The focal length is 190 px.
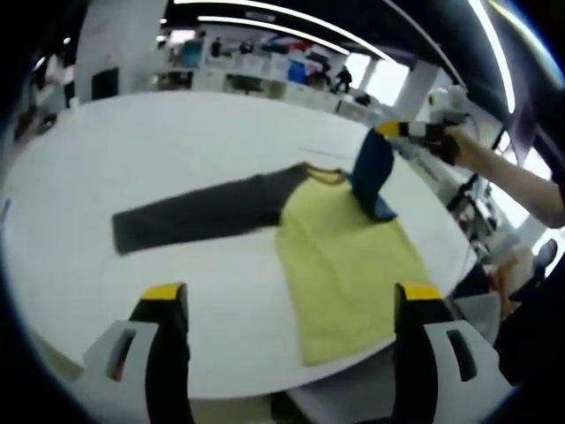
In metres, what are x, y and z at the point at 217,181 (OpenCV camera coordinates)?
(-0.150, -0.053, 0.368)

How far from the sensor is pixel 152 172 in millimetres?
324

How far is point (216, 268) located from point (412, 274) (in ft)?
1.312

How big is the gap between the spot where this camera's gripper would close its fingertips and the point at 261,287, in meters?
0.143

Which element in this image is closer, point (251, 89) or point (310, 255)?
point (310, 255)

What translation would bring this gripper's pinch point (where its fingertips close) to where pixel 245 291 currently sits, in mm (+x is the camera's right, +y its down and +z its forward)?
(-58, 65, 111)

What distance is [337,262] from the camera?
310 millimetres

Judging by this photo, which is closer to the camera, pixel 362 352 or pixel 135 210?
pixel 362 352

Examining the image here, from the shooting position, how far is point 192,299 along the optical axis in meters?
0.201

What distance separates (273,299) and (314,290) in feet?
0.218

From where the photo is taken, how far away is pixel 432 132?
231 mm

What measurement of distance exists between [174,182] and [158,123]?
0.343 meters

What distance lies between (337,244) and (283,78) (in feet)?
8.138

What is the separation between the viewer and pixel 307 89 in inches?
82.84

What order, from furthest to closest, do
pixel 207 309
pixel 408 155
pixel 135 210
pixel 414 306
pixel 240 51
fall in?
pixel 240 51 → pixel 408 155 → pixel 135 210 → pixel 207 309 → pixel 414 306

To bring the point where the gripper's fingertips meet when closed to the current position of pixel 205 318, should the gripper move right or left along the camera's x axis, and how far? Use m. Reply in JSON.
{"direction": "left", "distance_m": 0.104}

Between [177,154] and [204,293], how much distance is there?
34.4 cm

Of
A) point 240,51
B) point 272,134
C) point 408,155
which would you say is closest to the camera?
point 272,134

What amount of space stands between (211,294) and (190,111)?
0.674 metres

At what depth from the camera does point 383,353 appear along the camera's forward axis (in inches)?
8.07

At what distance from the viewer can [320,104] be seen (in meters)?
2.298

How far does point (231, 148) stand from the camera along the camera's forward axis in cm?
47.2

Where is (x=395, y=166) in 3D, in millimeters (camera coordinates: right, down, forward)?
(517, -200, 805)

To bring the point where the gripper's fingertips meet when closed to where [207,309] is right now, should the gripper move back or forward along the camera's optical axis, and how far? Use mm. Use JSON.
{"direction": "forward", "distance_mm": 75}

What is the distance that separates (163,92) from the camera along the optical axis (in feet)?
2.354

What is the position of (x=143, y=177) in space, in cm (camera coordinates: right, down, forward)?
(-31.0, -6.4, 30.6)

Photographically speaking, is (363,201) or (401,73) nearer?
(363,201)
